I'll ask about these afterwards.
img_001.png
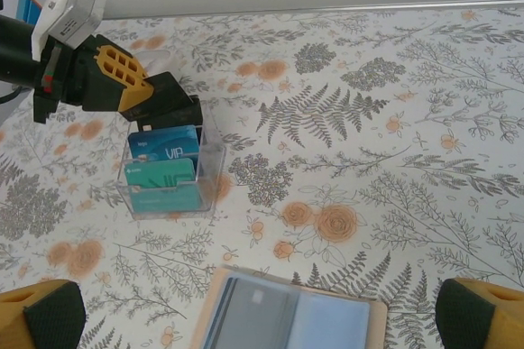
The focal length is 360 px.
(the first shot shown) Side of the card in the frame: left.
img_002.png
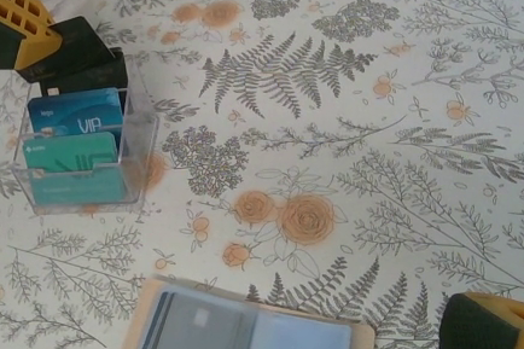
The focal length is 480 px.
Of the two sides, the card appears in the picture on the left.
